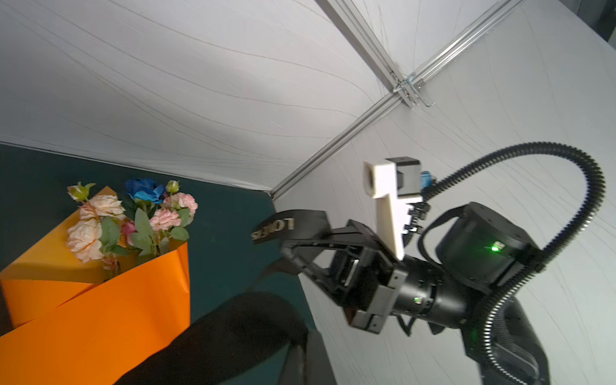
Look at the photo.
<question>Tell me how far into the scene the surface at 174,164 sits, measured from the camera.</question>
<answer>0.70 m</answer>
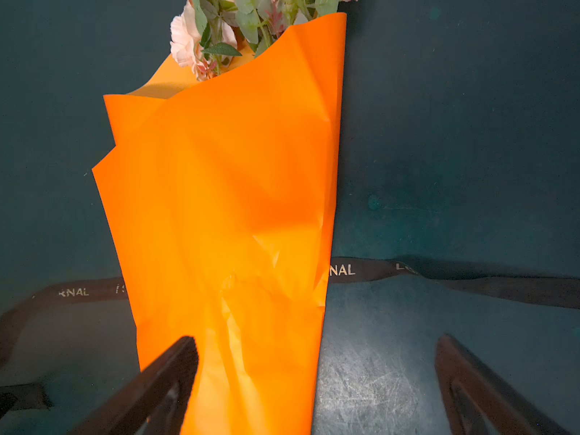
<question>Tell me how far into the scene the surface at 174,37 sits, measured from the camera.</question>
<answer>0.29 m</answer>
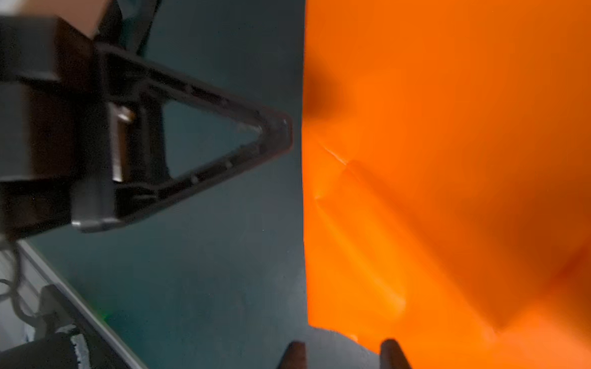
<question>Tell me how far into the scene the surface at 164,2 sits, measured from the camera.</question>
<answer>0.32 m</answer>
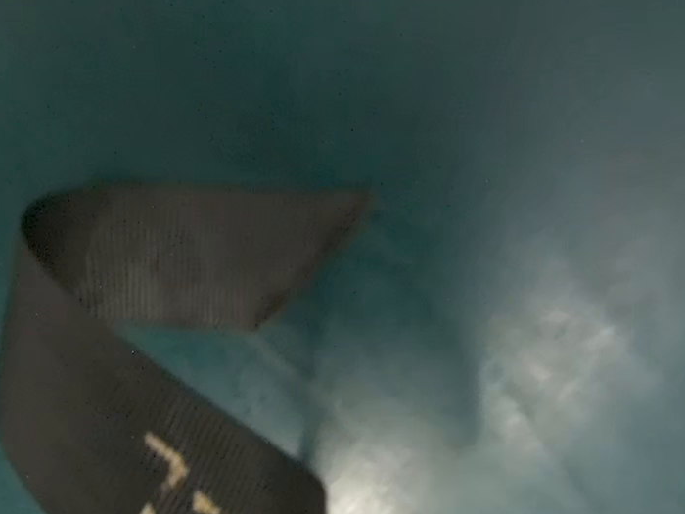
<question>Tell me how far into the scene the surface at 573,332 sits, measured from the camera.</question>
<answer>0.13 m</answer>
